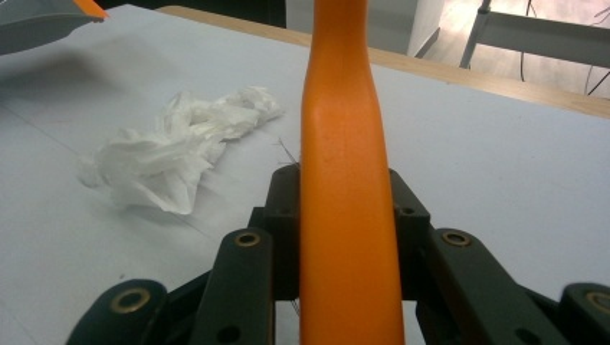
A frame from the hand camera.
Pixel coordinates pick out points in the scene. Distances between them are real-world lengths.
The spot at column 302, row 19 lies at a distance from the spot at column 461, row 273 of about 72 inches.
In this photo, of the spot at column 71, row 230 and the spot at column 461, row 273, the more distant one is the spot at column 71, row 230.
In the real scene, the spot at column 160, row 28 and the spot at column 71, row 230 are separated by 15 inches, point to point.
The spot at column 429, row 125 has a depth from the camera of 12 inches.
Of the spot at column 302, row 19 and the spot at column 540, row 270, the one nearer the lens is the spot at column 540, row 270.
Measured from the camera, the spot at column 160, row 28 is 19 inches away.
